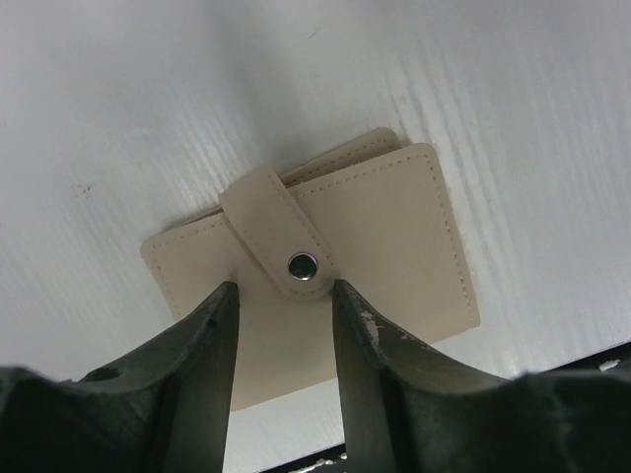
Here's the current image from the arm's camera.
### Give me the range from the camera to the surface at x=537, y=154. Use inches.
5.9 in.

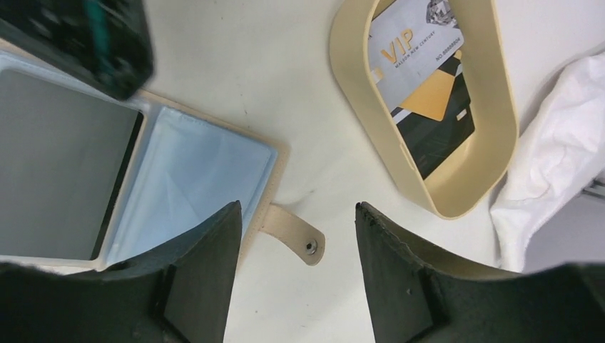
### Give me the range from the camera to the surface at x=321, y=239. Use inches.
7.7 in.

